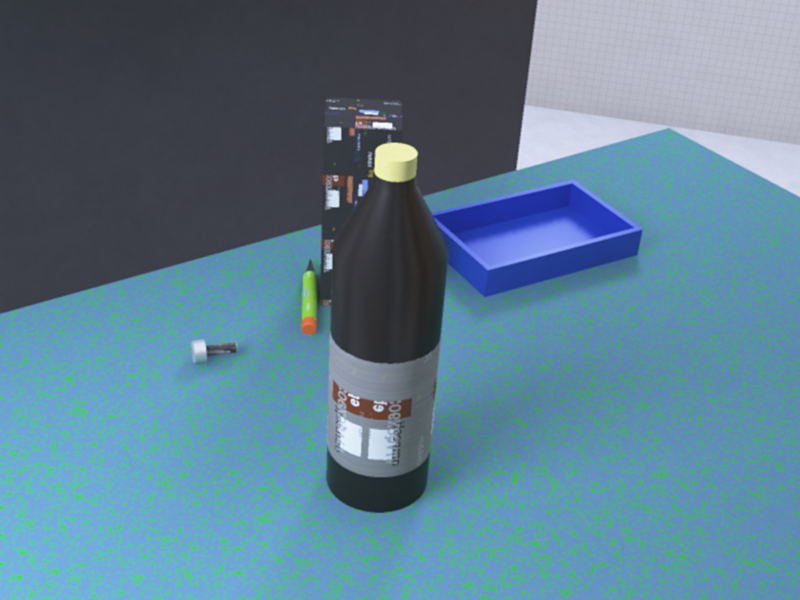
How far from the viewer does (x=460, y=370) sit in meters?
1.12

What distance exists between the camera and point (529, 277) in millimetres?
1254

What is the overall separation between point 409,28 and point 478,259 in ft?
1.93

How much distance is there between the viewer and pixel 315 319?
1.16 meters

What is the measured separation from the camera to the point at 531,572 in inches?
35.60

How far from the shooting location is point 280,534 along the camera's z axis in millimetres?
923

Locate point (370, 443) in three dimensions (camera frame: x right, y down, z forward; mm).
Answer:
(-24, 115, 909)

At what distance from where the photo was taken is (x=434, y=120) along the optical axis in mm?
1809

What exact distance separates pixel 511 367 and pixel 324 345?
0.19m

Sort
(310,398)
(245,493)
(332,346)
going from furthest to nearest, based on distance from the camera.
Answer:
1. (310,398)
2. (245,493)
3. (332,346)

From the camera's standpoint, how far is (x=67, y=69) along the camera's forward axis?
4.646ft

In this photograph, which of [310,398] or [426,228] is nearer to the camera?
[426,228]

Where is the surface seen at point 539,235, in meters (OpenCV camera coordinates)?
(0.165, -0.076, 1.347)

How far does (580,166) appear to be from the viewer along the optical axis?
4.966ft

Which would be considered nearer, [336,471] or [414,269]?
[414,269]

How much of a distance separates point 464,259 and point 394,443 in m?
0.39

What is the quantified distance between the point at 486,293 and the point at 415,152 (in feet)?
1.43
